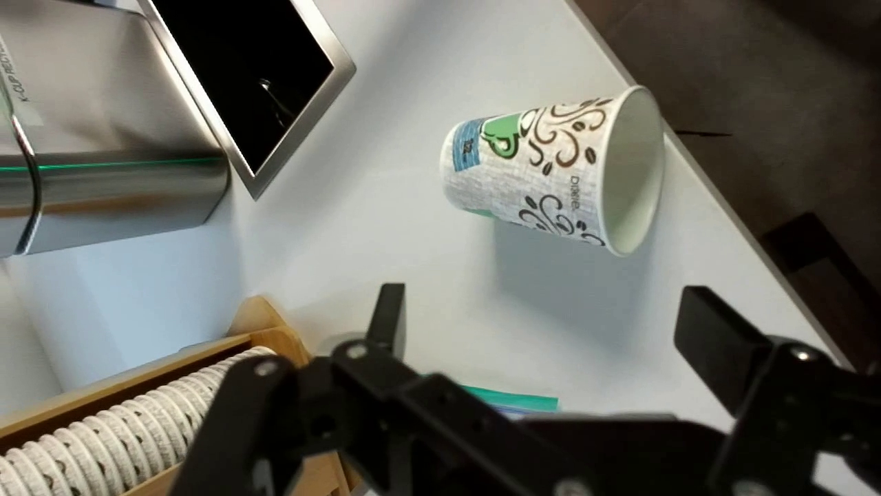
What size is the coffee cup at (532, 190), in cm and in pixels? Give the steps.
Actual span ≈ 12.5 cm
Opposite edges: (456, 207), (663, 163)
Span in pixels = sqrt((663 - 456)^2 + (207 - 163)^2) = 212 px
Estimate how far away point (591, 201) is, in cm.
24.3
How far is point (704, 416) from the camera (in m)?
0.32
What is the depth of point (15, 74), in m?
0.42
